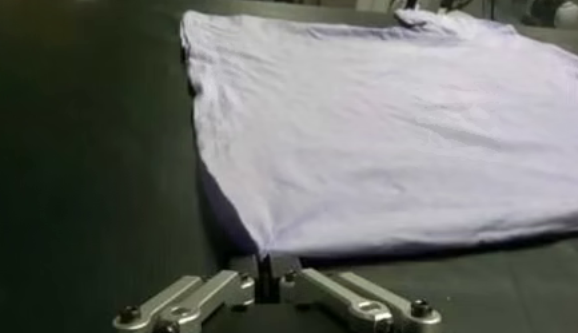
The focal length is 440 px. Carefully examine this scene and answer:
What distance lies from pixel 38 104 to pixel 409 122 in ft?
1.026

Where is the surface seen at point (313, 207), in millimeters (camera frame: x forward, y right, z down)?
(276, 14, 26)

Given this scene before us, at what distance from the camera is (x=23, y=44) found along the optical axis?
1.342 feet

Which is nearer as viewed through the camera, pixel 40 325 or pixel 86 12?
pixel 40 325

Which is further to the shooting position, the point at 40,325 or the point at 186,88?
the point at 186,88

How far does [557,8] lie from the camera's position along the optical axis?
6.578ft

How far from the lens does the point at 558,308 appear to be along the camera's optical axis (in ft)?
0.818

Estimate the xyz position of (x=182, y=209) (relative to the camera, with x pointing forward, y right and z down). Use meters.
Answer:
(0.260, -0.065, 0.026)

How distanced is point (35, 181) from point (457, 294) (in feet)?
0.832

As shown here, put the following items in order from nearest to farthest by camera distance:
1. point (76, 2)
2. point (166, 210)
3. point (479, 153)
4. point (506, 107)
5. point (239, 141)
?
point (166, 210), point (239, 141), point (479, 153), point (506, 107), point (76, 2)

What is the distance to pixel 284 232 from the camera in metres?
0.267

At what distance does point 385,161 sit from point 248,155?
4.11 inches

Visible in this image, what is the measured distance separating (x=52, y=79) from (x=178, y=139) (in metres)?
0.142

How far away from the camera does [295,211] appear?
269 millimetres

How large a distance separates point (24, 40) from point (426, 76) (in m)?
0.425

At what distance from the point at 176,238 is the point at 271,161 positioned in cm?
9.9

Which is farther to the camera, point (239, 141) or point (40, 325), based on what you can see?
point (239, 141)

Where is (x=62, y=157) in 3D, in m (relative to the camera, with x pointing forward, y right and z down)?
(0.281, -0.153, -0.006)

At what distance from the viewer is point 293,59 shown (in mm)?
474

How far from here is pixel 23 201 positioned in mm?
241

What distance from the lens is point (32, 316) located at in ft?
0.609

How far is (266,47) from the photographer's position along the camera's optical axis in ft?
1.596

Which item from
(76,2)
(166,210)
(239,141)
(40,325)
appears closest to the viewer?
(40,325)
